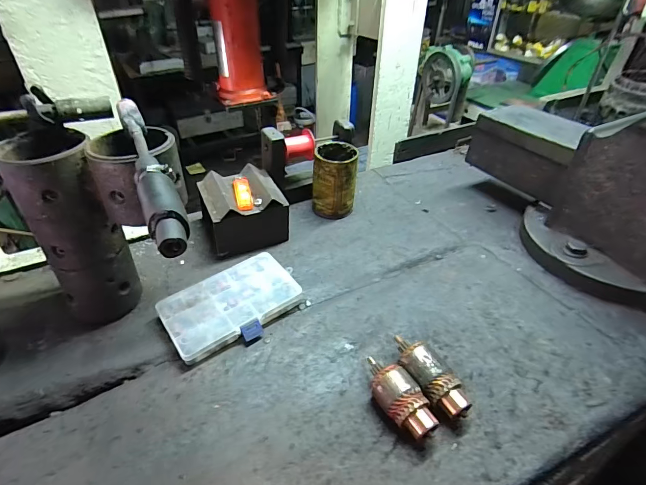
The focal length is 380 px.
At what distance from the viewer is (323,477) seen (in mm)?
364

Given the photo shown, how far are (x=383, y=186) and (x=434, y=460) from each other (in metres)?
0.520

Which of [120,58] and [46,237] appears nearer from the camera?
[46,237]

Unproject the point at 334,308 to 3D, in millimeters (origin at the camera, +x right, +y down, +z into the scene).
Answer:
(14, 91, 524)

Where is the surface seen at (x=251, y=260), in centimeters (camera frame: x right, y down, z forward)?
(-10.7, 2.7, 55.9)

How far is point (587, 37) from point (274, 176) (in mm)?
1132

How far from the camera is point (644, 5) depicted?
72.1 centimetres

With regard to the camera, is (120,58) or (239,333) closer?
(239,333)

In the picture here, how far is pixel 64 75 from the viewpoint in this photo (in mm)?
577

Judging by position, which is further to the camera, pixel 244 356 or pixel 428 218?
pixel 428 218

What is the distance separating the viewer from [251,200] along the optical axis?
1.891ft

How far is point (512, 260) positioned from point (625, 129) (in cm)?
22.2

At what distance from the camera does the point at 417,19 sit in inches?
32.32

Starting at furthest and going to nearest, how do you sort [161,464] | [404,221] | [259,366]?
[404,221] > [259,366] > [161,464]

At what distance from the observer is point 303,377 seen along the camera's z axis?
1.448 ft

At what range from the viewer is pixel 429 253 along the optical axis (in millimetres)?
623

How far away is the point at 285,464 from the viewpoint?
1.221ft

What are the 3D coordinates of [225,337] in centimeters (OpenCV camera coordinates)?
(-12.1, 11.7, 46.1)

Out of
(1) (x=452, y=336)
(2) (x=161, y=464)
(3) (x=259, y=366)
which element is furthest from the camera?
(1) (x=452, y=336)

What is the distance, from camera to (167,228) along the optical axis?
0.865 feet

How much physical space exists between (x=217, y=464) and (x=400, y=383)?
20.1 centimetres

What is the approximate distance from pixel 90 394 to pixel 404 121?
0.866m

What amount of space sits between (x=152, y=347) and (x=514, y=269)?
532 millimetres
